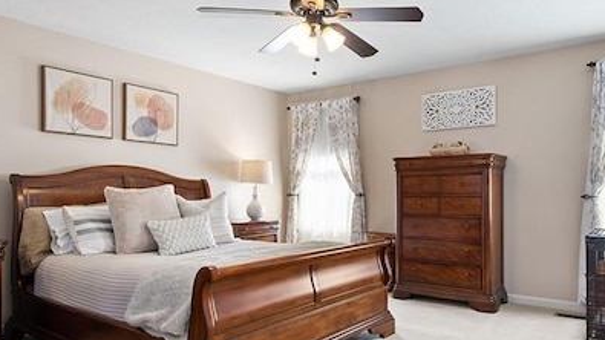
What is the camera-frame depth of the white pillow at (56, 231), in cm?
343.1
